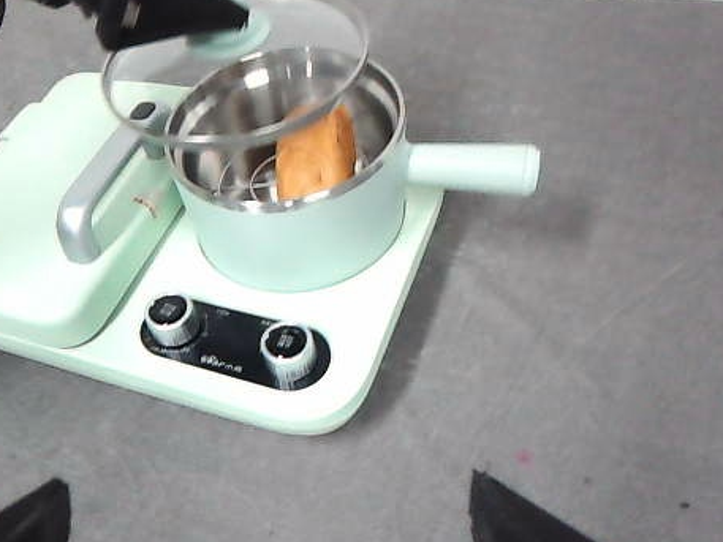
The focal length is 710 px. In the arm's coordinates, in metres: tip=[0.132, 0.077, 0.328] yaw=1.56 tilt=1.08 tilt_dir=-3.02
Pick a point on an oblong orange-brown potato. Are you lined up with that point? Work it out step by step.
Oblong orange-brown potato: pixel (315, 154)
Where the gripper would land if lowered vertically: below the image
Gap right in the image ≈ -0.010 m
Gap up in the image ≈ 0.320 m
Image right, in the arm's axes = (cos(yaw), sin(yaw)) = (cos(1.56), sin(1.56)) = (0.011, 1.000)
Image up, in the arm's axes = (-sin(yaw), cos(yaw)) = (-1.000, 0.011)
Move = gap right * image right + gap up * image up = -0.010 * (0.011, 1.000) + 0.320 * (-1.000, 0.011) = (-0.320, -0.006) m
New position = tip + move = (0.132, 0.077) + (-0.320, -0.006) = (-0.188, 0.071) m
Length of the move = sqrt((-0.320)^2 + (-0.006)^2) = 0.320 m
Lined up (within 0.02 m)? 0.320 >= 0.02, so no
